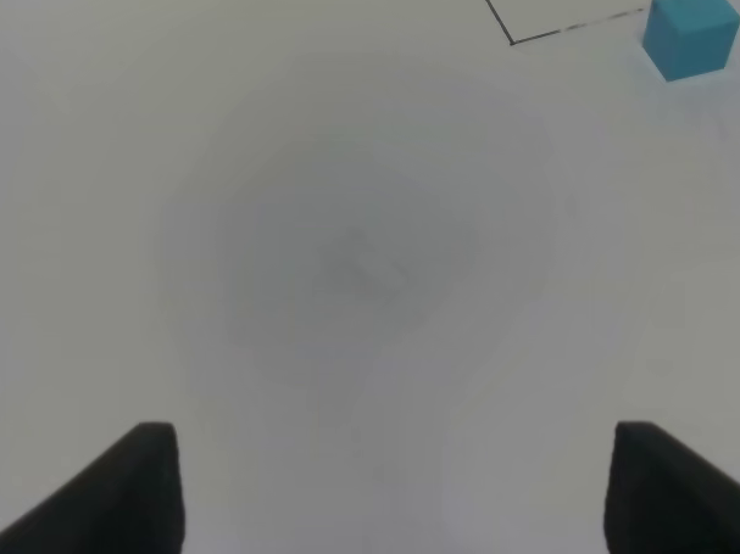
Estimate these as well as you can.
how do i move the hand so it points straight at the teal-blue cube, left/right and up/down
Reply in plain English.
You'd go 177 millimetres right and 37 millimetres up.
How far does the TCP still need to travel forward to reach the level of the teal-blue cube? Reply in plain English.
I'd say 341 millimetres.
